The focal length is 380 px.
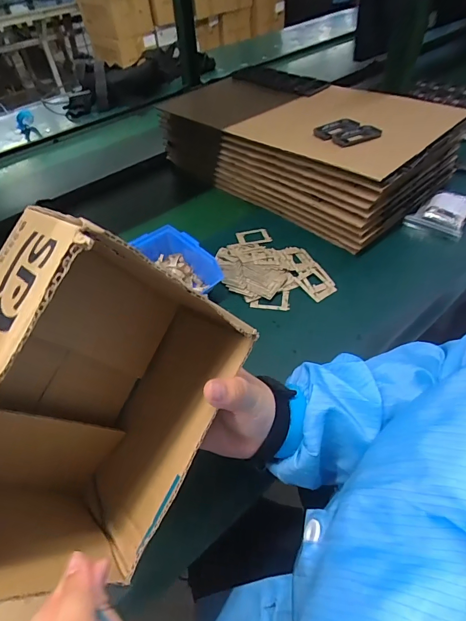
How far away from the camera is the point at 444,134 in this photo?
1.915ft

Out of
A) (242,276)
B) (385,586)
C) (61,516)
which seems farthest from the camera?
(242,276)

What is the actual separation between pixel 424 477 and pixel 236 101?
79.4 centimetres

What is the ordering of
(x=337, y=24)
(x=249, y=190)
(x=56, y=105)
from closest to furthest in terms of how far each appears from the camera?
(x=249, y=190), (x=56, y=105), (x=337, y=24)

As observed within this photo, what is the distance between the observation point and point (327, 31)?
145.1 cm

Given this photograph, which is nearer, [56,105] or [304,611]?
[304,611]

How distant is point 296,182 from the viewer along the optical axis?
61.9 cm

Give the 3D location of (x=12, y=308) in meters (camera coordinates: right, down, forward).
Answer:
(-0.107, -0.001, 0.184)

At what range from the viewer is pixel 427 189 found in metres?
0.646

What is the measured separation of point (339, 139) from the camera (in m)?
0.593

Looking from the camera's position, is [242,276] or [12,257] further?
[242,276]

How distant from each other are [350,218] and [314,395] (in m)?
0.341

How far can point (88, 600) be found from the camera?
0.193 metres

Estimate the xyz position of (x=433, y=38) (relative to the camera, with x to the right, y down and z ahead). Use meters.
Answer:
(0.627, -0.853, 1.193)

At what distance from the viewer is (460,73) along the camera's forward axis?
1.016 metres

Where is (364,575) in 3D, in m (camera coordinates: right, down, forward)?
(0.077, 0.156, 0.223)

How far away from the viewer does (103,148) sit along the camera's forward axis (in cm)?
97.0

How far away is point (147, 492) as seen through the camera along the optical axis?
28.2 cm

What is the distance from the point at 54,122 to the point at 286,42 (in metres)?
0.932

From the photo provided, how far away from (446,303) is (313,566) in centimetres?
41.0

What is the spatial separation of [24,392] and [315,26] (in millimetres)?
1696

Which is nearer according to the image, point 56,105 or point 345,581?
point 345,581

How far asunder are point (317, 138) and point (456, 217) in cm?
25.7
